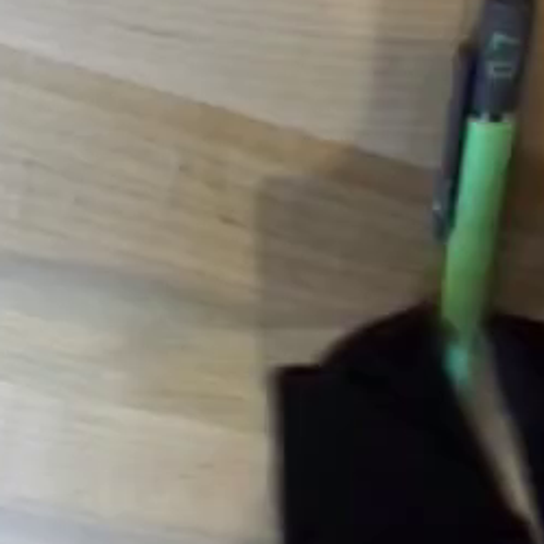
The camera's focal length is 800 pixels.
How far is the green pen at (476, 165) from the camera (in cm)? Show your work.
Real size ≈ 1.4 cm
Endpoints: (445, 160), (508, 170)
Size in pixels = √((508 − 445)² + (170 − 160)²) = 64 px
Depth = focal length × real size ÷ size in pixels = 800 × 1.4 ÷ 64 = 17.5 cm
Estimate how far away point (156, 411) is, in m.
0.225
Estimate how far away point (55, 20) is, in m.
0.165
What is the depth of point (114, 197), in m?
0.187
